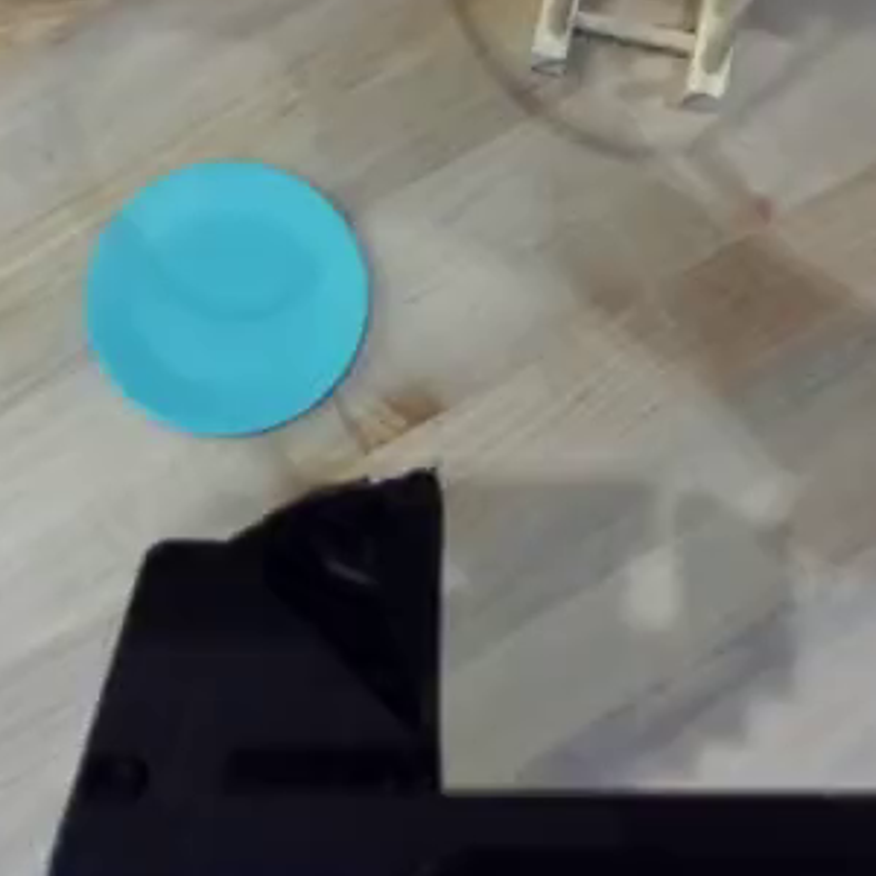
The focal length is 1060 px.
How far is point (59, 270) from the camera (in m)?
0.44
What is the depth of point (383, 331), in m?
0.44
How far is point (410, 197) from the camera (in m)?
0.45
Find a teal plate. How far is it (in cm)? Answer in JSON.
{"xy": [229, 299], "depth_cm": 43.7}
